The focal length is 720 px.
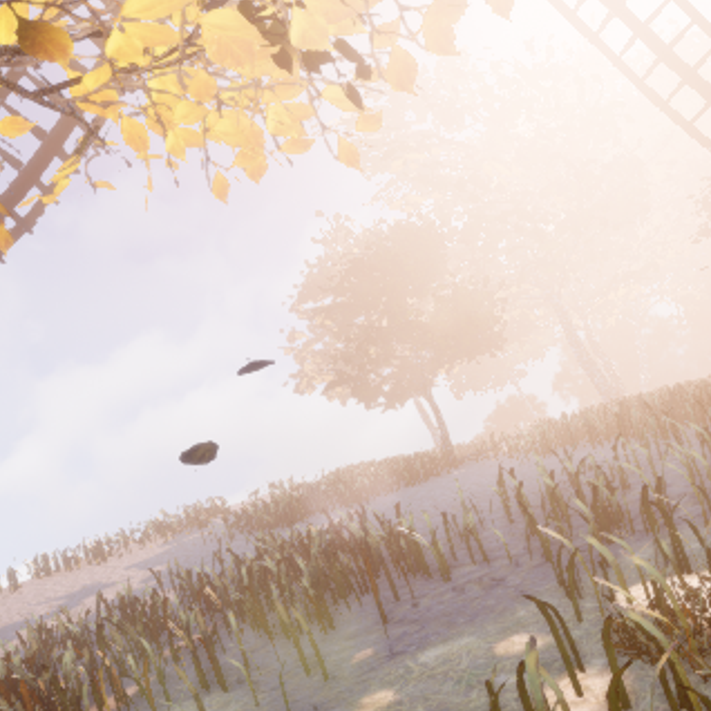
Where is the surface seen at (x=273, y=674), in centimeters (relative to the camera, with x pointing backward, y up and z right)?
(-922, -416, -101)

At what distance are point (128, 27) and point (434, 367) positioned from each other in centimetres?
3251

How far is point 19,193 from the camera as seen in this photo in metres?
16.2

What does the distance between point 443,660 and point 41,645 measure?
1095 cm

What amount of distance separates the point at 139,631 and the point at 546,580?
7.37 meters

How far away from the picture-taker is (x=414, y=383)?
37821 mm

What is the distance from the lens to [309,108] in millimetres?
7690

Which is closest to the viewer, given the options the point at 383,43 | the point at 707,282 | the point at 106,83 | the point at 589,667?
the point at 106,83

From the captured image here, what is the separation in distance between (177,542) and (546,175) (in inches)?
1064

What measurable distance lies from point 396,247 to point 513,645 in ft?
98.8

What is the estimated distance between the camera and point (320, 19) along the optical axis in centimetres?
542

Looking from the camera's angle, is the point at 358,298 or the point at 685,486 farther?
the point at 358,298

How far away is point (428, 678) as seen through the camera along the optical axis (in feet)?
23.6

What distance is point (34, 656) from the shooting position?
10.9 m

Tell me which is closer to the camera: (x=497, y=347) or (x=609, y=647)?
(x=609, y=647)

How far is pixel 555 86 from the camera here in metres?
40.7

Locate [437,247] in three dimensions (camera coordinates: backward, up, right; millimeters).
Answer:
(-35258, 5250, 4218)

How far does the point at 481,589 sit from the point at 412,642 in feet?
5.05

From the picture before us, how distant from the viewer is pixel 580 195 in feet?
127

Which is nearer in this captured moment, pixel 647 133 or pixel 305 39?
pixel 305 39

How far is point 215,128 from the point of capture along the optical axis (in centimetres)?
648

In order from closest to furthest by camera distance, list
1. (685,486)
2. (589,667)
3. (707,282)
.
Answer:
(589,667)
(685,486)
(707,282)

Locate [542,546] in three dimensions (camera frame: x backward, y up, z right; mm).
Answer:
(-9699, -2689, 2656)
